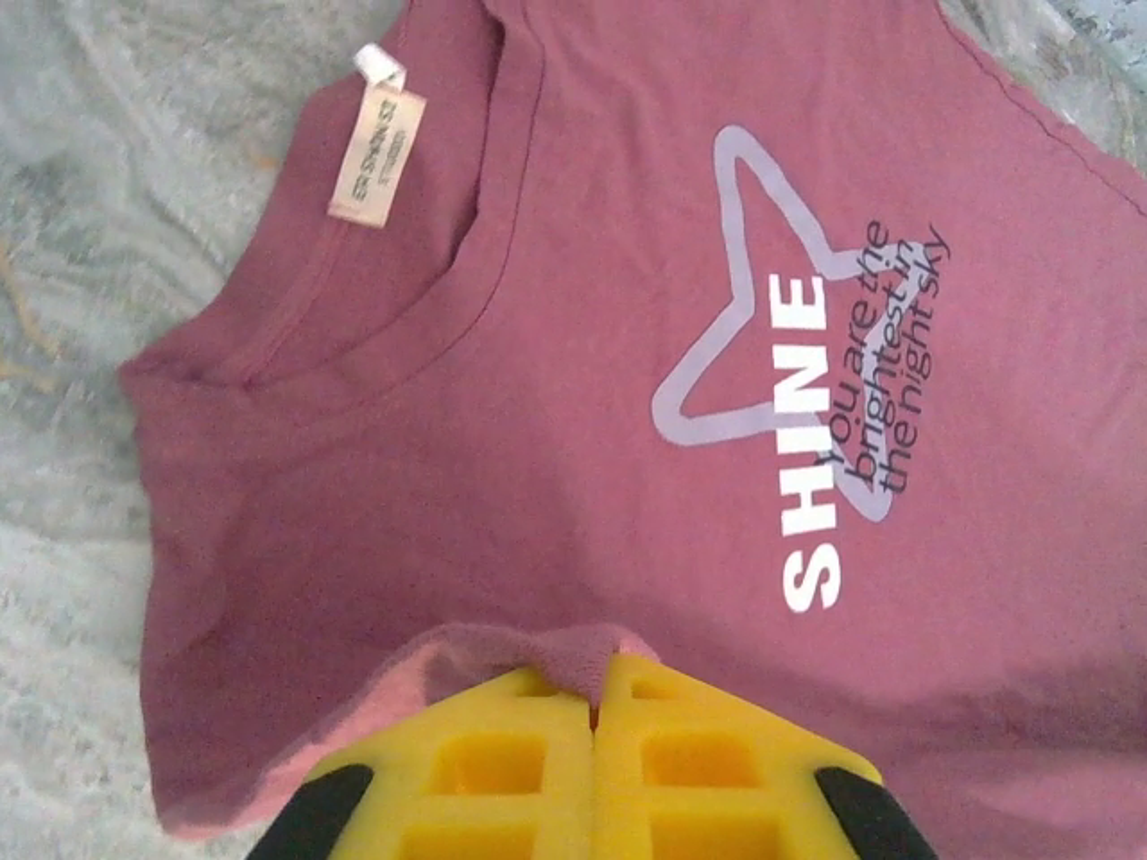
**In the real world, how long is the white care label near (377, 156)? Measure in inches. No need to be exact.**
2 in

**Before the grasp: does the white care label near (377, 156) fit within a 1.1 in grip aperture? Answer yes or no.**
Yes

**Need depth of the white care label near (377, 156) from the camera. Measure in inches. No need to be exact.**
9 in

